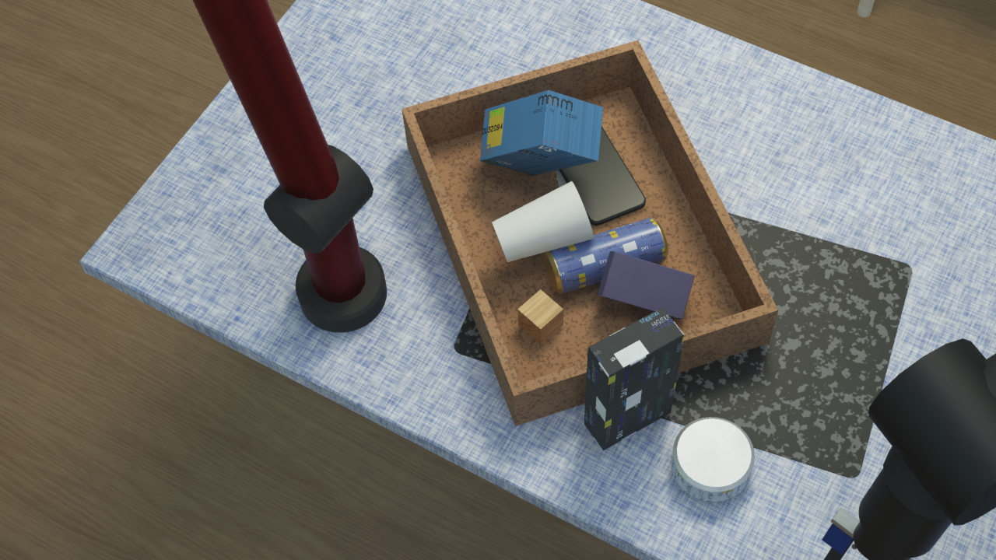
The camera depth at the cube near (540,316) is 5.1 feet.
The camera sees the spot at (707,14) at a depth of 9.5 feet.
In this image, the depth of the can near (712,459) is roughly 4.8 feet.
The picture puts the spot at (778,152) at a depth of 5.6 feet.
The range from the camera to the box near (632,378) is 4.5 feet.
The distance between the camera and the spot at (386,1) comes out to 6.0 feet.
Relative to the camera, the spot at (518,282) sits at a depth of 5.3 feet.
